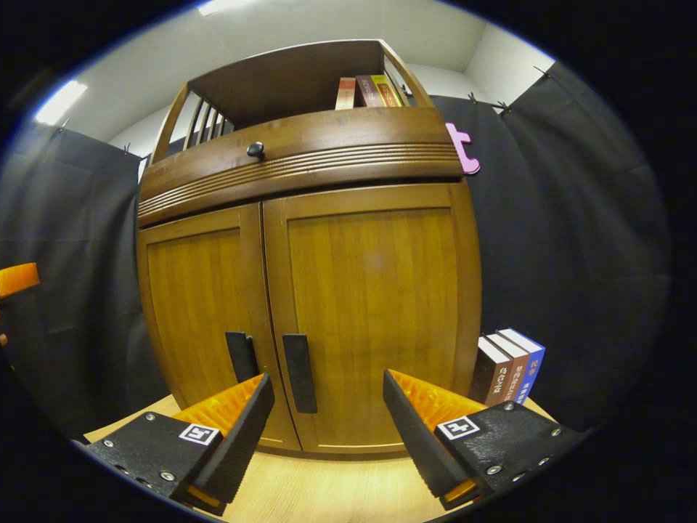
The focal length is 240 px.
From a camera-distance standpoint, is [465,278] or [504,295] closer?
[465,278]

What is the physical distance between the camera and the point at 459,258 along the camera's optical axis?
10.82 inches

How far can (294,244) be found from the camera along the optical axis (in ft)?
0.963

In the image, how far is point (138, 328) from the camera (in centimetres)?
67.4

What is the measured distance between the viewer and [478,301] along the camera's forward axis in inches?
10.72

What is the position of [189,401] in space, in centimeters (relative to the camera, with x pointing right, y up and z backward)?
(-32.3, -33.9, -31.7)

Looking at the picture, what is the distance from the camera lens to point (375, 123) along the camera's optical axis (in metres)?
0.288

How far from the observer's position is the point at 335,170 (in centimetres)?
28.4

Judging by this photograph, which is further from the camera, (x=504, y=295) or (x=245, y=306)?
(x=504, y=295)

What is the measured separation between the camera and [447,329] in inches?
10.99

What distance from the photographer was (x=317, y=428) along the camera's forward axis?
30.0 cm

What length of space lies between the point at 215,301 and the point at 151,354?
0.912 metres

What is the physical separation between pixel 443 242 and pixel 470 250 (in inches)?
1.58

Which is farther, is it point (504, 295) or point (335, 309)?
point (504, 295)

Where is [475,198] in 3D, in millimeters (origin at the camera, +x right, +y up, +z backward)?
(498, 273, -774)

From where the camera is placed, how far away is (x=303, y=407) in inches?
11.04

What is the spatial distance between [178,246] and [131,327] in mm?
843

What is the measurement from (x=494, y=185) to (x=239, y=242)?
37.08 inches

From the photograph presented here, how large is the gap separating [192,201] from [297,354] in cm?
31.2

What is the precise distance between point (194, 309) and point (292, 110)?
823 mm

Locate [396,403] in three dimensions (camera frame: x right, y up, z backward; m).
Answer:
(0.031, -0.093, -0.110)
